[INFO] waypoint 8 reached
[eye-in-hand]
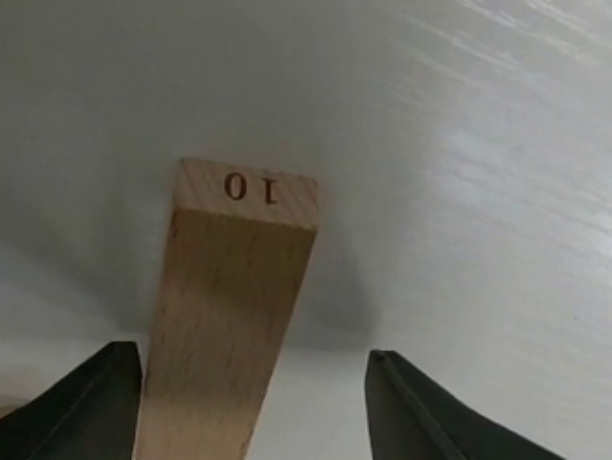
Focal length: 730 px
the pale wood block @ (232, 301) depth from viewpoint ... 12.7 centimeters
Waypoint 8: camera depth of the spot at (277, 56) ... 11.2 centimeters
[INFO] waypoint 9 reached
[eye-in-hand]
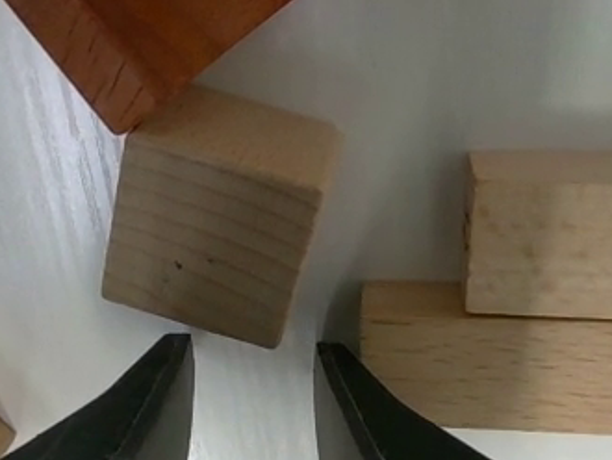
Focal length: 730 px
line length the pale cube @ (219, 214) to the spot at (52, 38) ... 3.3 centimeters
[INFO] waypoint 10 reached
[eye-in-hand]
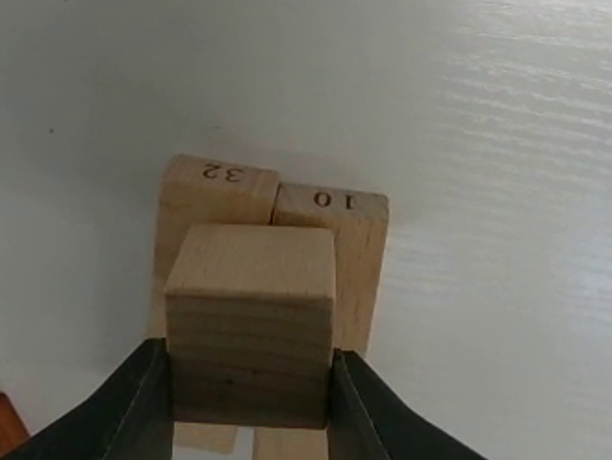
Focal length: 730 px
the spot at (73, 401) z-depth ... 20.1 centimeters
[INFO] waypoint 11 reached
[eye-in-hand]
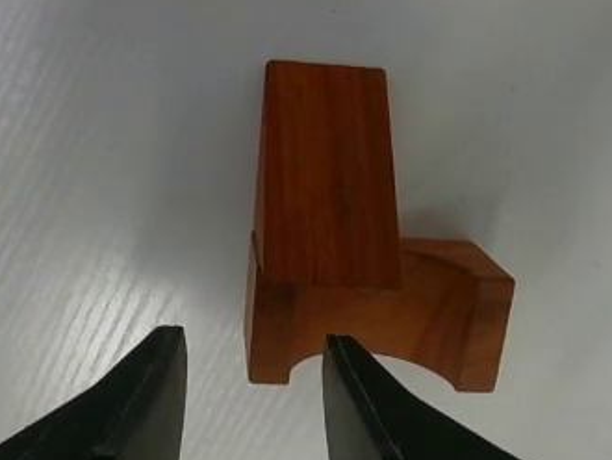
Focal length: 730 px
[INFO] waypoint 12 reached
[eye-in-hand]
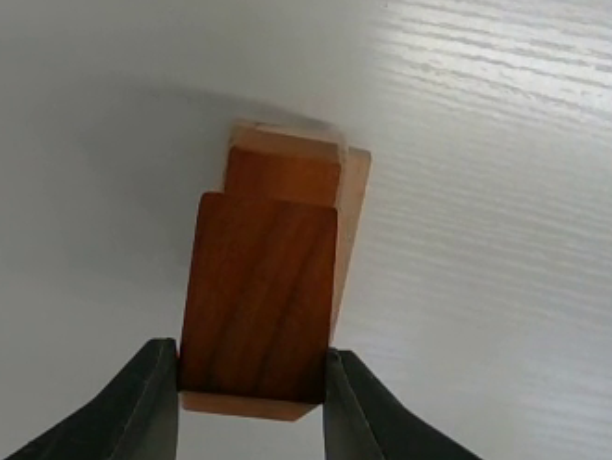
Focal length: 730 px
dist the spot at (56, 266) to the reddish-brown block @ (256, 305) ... 15.8 centimeters
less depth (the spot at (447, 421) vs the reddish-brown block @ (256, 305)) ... the reddish-brown block @ (256, 305)
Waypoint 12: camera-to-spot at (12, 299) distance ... 28.5 centimeters
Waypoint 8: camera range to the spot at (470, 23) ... 11.0 centimeters
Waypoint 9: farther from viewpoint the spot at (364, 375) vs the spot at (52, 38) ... the spot at (364, 375)
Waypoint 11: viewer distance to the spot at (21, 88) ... 17.0 centimeters
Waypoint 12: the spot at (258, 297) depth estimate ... 14.9 centimeters
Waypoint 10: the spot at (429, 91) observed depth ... 15.4 centimeters
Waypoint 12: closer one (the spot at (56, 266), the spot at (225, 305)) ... the spot at (225, 305)
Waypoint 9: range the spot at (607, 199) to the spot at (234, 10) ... 6.4 centimeters
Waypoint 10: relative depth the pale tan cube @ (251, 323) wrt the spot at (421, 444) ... 4.0 centimeters
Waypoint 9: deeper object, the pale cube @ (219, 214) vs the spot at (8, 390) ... the spot at (8, 390)
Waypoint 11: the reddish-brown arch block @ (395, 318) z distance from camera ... 18.4 centimeters
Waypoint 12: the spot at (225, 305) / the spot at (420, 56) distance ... 14.0 centimeters
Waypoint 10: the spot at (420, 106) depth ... 15.6 centimeters
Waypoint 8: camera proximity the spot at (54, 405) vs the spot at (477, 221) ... the spot at (54, 405)
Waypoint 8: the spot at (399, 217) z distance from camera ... 13.3 centimeters
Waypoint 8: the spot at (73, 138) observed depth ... 12.0 centimeters
